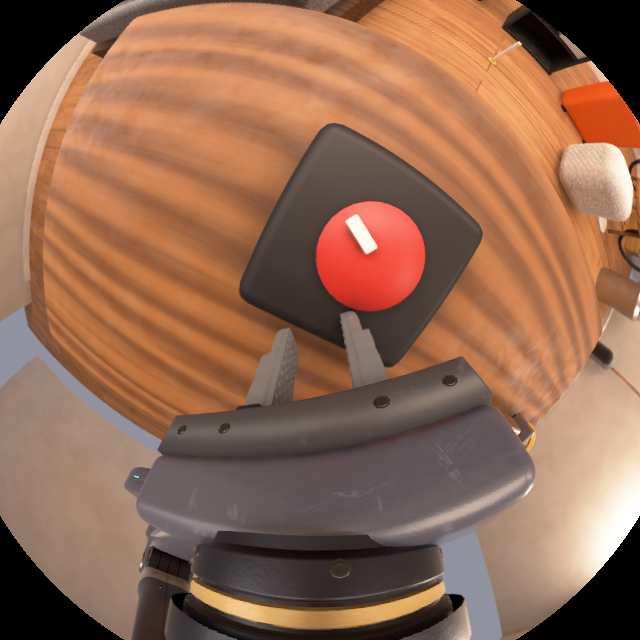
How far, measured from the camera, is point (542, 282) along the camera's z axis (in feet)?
0.614

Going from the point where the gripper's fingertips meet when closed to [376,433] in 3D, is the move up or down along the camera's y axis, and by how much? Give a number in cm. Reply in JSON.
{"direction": "down", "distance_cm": 1.9}

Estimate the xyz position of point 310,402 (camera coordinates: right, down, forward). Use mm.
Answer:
(-3, 25, 66)

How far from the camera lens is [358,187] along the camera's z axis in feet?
0.381

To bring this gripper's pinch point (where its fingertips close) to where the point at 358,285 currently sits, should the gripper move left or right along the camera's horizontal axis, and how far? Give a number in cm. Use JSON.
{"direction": "right", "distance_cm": 2.4}

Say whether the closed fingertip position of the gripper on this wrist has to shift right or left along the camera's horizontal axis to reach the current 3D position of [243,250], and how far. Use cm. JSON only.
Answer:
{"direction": "left", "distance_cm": 6.4}

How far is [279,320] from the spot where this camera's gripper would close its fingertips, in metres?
0.064

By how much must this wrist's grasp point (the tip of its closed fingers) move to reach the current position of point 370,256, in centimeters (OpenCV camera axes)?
(3.0, -4.5, -3.2)

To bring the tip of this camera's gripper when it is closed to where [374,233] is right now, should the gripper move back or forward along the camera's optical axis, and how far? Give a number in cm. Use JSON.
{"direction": "back", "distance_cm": 3.7}

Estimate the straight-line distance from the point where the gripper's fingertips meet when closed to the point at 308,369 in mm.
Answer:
88

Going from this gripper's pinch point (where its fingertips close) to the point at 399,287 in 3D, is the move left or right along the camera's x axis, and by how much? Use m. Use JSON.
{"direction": "right", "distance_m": 0.050}

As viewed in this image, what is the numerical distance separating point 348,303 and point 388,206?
0.066 m

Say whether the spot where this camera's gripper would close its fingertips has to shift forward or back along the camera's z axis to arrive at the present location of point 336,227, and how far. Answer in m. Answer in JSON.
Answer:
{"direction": "back", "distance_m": 0.034}

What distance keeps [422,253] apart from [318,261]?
0.066 meters

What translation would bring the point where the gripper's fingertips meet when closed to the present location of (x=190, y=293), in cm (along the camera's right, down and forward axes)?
(-12.5, -3.5, 3.9)

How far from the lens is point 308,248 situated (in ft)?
0.434

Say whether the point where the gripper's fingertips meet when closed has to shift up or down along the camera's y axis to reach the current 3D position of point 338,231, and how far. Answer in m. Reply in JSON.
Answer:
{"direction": "up", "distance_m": 0.059}

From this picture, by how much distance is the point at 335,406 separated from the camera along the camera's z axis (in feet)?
0.202

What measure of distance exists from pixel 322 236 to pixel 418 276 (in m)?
0.066

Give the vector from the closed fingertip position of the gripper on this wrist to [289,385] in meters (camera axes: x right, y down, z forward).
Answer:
(-0.015, 0.026, -0.039)
